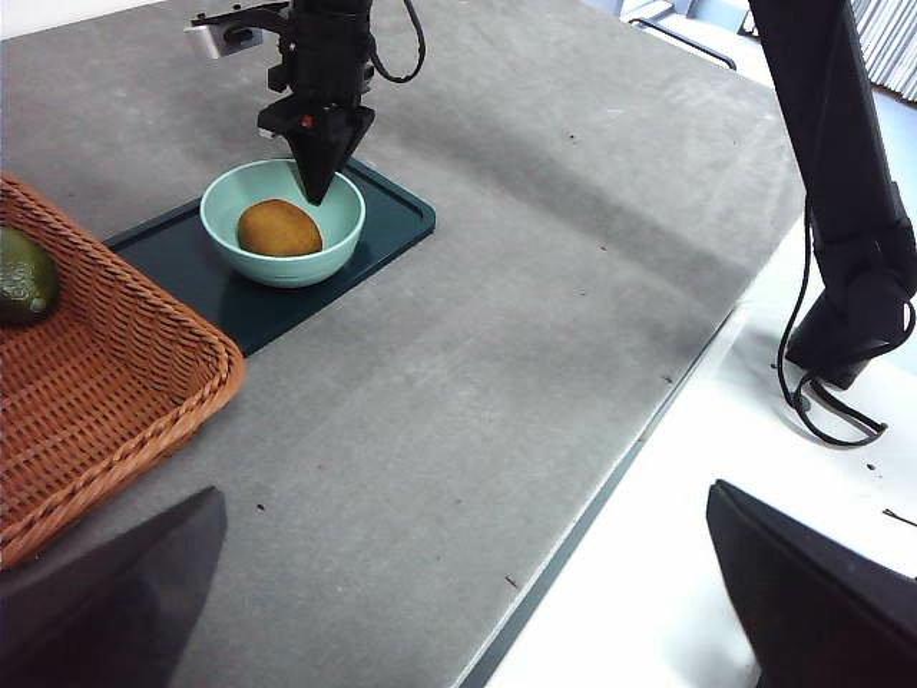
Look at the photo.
> To place the mint-green bowl located at column 287, row 271 at the wicker basket located at column 86, row 389, which direction across the image would it travel, left or right?
A. right
B. left
B.
> The gripper's maximum opening is 1.4 inches. Is the orange-brown fruit narrow enough to go between the fingers?
A. Yes
B. No
B.
> Toward the wicker basket located at column 86, row 389 in the image: is the mint-green bowl located at column 287, row 271 moved up or down?
A. up
B. down
B.
> To get to the orange-brown fruit, what vertical direction in the photo does the wicker basket located at column 86, row 389 need to move in?
A. down
B. up
B.
> Which way, left or right, should the green fruit located at column 26, row 277 be dragged across the image to reach the mint-green bowl located at column 287, row 271?
A. left
B. right
B.
> For the black plate located at column 201, row 280 to end up at the green fruit located at column 26, row 277, does it shift right or left?
A. right
B. left
B.
